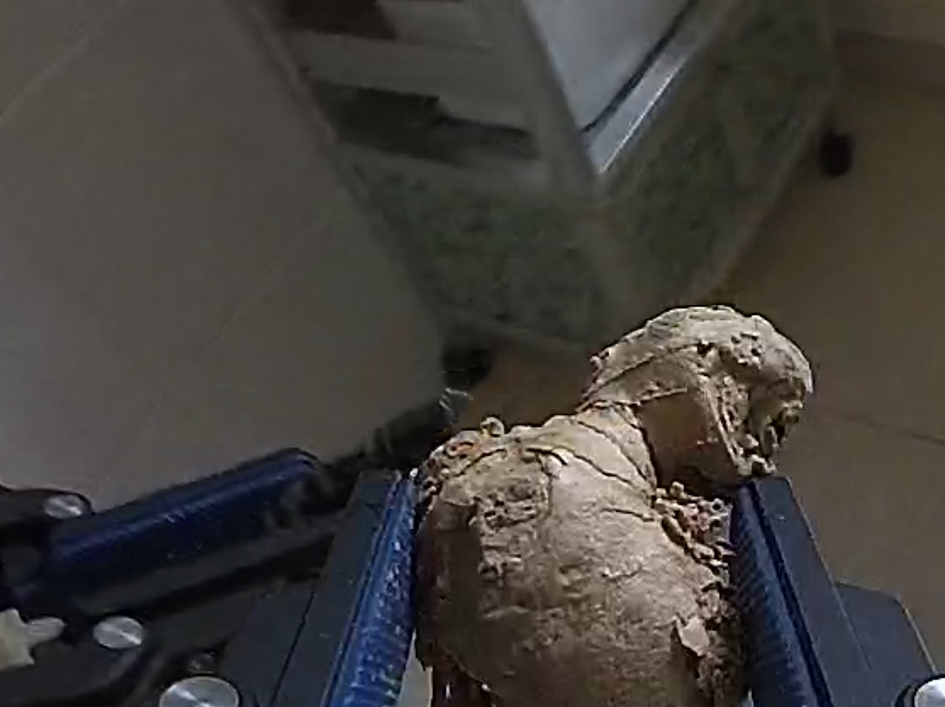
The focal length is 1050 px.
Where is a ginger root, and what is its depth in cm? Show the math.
Position in the image: (570, 556)
Edges: (420, 540), (726, 562)
Span in pixels = √((726 - 420)² + (562 - 540)²) = 307 px
Actual span ≈ 3.3 cm
Distance from the camera = focal length · actual span / span in pixels = 1050 · 3.3 / 307 = 11.3 cm
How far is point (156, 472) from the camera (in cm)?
87.2
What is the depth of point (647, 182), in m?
0.859
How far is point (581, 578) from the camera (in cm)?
10.3
